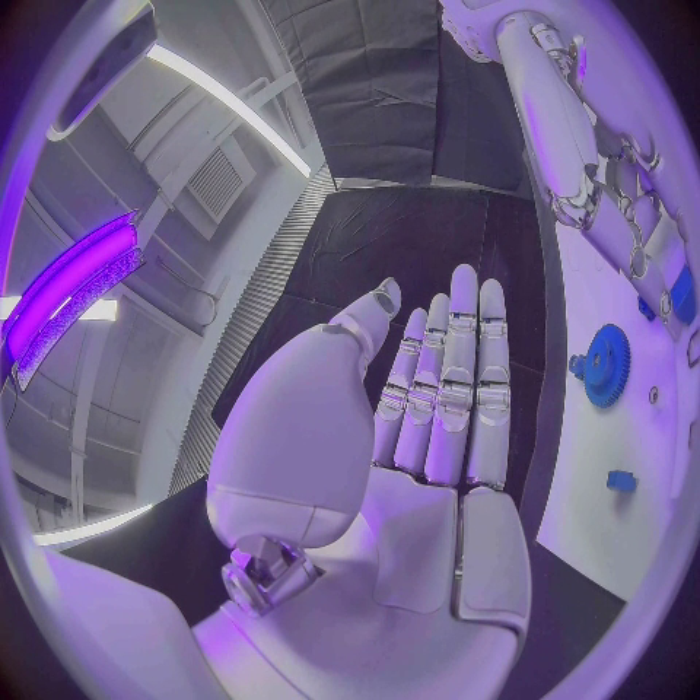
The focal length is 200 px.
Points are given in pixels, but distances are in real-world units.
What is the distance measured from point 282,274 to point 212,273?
100.8 centimetres

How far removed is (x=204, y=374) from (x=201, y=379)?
44 millimetres

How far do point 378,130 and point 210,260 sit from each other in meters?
1.80

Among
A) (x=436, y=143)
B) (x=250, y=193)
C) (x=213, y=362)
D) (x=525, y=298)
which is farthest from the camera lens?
(x=250, y=193)

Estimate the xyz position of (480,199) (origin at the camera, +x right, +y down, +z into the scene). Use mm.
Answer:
(722, -693, 864)

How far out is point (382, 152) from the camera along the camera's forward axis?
101.7cm

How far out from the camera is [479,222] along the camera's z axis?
2.670 ft

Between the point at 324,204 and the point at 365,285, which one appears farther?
the point at 324,204

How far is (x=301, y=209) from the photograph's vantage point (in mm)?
1439

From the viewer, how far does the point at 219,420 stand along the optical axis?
915 millimetres

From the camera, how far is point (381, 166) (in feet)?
3.58

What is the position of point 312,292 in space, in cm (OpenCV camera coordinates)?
(-21.8, -25.2, 102.6)

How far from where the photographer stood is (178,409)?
3.932 ft

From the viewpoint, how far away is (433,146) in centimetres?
88.5

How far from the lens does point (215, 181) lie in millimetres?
1407

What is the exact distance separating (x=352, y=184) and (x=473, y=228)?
90.0 centimetres

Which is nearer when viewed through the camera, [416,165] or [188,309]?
[416,165]

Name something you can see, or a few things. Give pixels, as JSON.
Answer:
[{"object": "gear", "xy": [603, 366]}]
